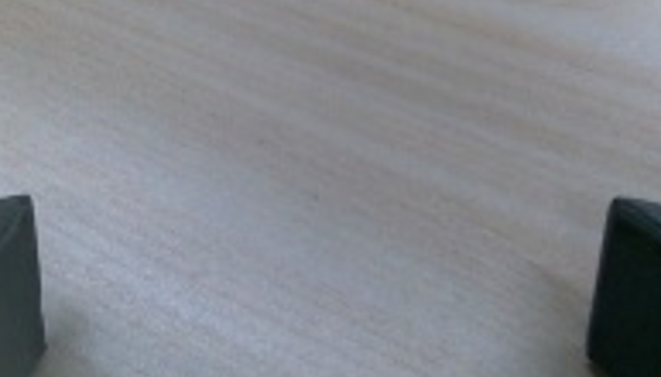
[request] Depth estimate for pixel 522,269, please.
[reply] 11.5 centimetres.
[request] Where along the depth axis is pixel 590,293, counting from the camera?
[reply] 11.4 centimetres.
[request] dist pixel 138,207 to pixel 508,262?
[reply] 5.7 centimetres.
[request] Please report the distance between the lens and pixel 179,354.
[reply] 10.3 centimetres.
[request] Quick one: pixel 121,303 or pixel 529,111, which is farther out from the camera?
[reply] Pixel 529,111.
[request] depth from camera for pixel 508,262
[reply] 11.5 centimetres.
